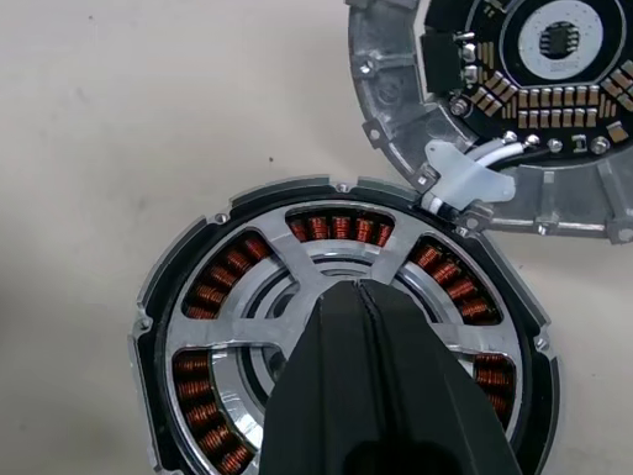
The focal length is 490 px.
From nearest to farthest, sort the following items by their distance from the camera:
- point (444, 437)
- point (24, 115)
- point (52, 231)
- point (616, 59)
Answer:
point (444, 437), point (616, 59), point (52, 231), point (24, 115)

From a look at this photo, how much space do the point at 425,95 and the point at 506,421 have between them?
0.261ft

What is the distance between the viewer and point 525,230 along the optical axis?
0.420 ft

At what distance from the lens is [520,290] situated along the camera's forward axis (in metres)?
0.121

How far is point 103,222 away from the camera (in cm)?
15.6

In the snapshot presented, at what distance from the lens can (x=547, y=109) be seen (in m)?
0.117

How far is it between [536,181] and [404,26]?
0.162 ft

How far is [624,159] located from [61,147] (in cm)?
17.4

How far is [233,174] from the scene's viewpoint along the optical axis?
0.175m

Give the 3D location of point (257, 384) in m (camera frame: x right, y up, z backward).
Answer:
(-0.013, -0.032, -0.107)

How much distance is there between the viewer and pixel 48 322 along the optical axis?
0.134 meters

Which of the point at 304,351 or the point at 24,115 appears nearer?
the point at 304,351

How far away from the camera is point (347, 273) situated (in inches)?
5.05

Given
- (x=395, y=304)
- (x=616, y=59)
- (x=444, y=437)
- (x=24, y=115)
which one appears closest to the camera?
(x=444, y=437)

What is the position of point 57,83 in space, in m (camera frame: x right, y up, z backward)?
(-0.105, 0.063, -0.195)

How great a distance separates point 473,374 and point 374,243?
4.1cm

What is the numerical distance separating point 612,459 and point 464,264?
63mm

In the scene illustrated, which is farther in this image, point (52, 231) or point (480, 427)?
point (52, 231)

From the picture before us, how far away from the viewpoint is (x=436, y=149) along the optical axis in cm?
12.7

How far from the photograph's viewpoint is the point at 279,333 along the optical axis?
0.113 meters

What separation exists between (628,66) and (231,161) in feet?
0.399

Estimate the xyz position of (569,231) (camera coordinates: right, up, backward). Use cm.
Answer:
(6.3, 0.1, -12.3)

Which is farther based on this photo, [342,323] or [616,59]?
[616,59]
